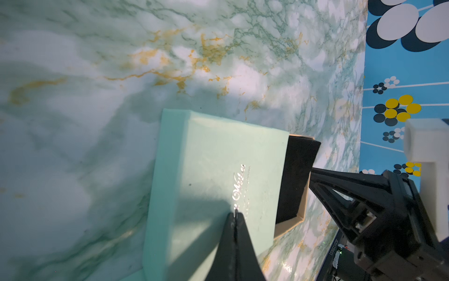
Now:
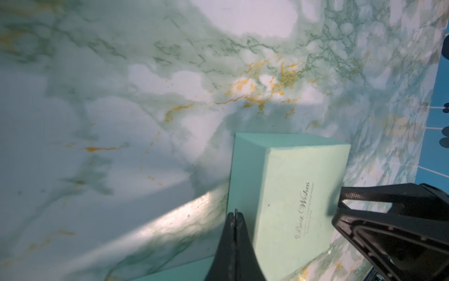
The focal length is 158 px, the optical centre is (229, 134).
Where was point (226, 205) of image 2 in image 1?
[149, 208]
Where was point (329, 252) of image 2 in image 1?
[290, 235]
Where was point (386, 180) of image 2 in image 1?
[335, 156]
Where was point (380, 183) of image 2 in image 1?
[330, 159]
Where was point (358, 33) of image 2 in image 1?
[288, 13]
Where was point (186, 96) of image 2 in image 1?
[49, 67]
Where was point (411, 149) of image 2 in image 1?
[353, 127]
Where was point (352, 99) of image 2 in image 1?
[291, 80]
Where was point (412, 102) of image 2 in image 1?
[348, 84]
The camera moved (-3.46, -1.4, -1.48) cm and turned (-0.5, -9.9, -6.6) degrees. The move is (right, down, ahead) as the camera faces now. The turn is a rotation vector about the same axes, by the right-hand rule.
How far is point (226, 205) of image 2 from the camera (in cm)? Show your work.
Same point in image 1: (149, 208)
Lens distortion: small
With the camera's turn undone = (149, 208) rotated by (0.5, 9.9, 6.6) degrees = (174, 194)
Shift in x = 174 - 226 = -52 px
Pixels from centre = 174 - 229 = -55 px
Depth = (focal length * move right - pixels from centre * move ahead) / shift = (158 * (-3.46) - (-55) * (-1.48)) / (-52) = (-546.68 - 81.4) / (-52) = -628.08 / (-52) = 12.1 cm
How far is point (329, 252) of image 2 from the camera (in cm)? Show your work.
Same point in image 1: (290, 235)
Lens distortion: small, but non-square pixels can throw off triangulation
Depth by eye ≈ 22.9 cm
